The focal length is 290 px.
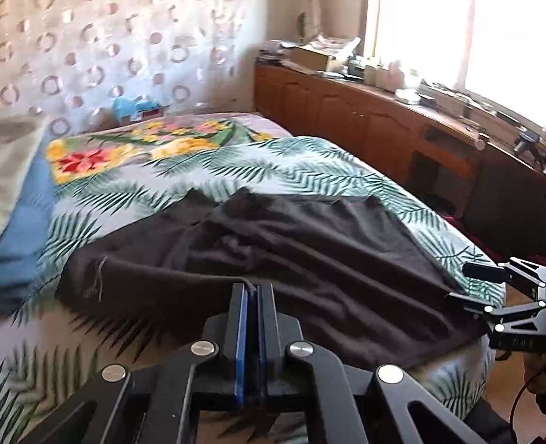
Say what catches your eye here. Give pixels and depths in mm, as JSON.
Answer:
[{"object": "bed", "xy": [185, 171], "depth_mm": 413}]

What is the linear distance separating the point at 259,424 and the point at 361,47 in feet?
6.924

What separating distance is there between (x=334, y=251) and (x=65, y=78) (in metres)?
2.014

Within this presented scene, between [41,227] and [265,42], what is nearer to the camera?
[41,227]

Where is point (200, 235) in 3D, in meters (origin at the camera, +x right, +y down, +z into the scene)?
(-0.073, 0.013, 0.286)

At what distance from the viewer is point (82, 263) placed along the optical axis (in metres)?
0.217

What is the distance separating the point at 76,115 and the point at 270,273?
6.550 feet

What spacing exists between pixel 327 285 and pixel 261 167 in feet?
0.811

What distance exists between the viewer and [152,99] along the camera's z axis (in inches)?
70.47

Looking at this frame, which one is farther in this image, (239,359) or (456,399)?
(456,399)

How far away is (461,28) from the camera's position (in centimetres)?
112.9

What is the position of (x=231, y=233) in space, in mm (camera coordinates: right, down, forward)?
(-42, 11, 288)

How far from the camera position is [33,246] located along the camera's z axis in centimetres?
20.3

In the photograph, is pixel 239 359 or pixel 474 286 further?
pixel 474 286

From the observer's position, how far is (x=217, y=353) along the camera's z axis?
0.237ft

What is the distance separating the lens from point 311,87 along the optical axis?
1686 millimetres

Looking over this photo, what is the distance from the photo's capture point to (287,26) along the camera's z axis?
1.975m

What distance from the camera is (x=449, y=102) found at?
129.6cm
